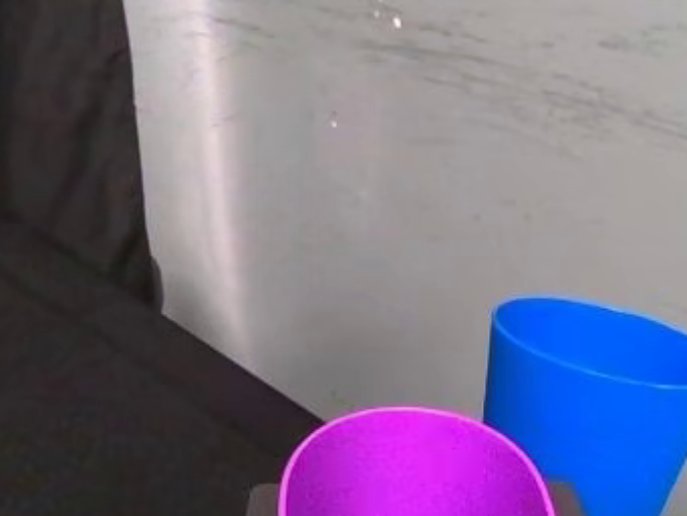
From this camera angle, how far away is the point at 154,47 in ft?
3.44

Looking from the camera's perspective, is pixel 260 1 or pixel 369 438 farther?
pixel 260 1

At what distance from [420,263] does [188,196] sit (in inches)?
17.34

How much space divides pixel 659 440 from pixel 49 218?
2.519ft

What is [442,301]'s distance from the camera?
0.77 meters

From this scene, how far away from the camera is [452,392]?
0.80 m

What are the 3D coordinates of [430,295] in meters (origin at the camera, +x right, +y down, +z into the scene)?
(0.086, 0.037, 0.785)

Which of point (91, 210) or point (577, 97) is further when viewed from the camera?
point (91, 210)

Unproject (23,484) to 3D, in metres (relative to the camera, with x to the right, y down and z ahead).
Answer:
(-0.171, 0.121, 0.424)

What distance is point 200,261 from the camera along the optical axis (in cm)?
112.9

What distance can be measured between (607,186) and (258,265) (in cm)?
52.0

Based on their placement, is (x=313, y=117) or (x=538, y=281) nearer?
(x=538, y=281)

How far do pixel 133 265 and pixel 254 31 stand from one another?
0.967 feet

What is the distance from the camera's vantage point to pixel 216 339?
3.810 ft

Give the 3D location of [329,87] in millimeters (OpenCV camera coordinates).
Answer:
(-14, -174, 812)

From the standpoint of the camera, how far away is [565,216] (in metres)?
0.64

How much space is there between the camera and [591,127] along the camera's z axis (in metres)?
0.59

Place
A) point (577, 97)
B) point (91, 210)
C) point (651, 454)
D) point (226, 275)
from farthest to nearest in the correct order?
1. point (226, 275)
2. point (91, 210)
3. point (577, 97)
4. point (651, 454)

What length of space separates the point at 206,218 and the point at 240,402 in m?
0.60

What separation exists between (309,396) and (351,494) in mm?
856

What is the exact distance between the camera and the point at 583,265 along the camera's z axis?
0.64 m

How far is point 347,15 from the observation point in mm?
762

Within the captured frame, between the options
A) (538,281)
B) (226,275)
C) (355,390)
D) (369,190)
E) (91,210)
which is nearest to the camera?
(538,281)
